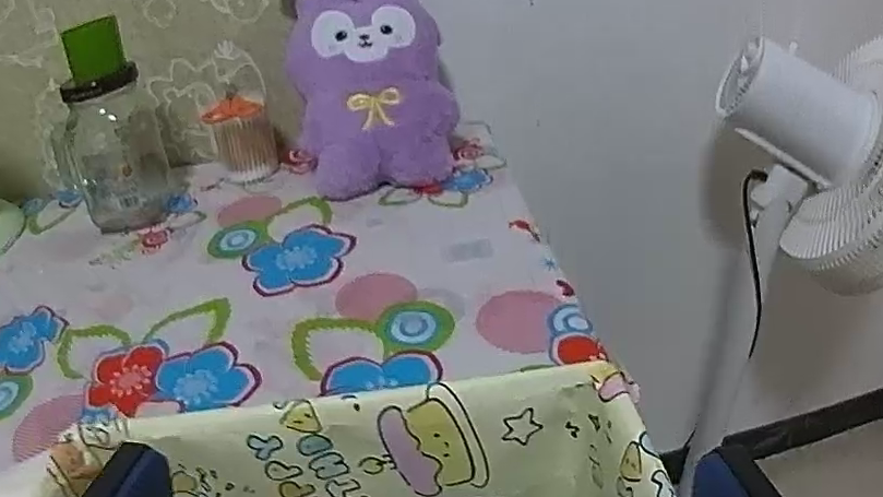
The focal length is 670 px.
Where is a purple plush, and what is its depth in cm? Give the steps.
Pixel: (378, 119)
Opposite edges: (302, 93), (438, 68)
Apparent size = √((438 - 302)² + (93 - 68)²) = 138 px
Physical size ≈ 12.0 cm
Distance from the camera = focal length × physical size / apparent size = 670 × 12.0 / 138 = 58.3 cm
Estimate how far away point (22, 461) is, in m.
0.33
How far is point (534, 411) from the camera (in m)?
0.22
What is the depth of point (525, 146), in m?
0.73
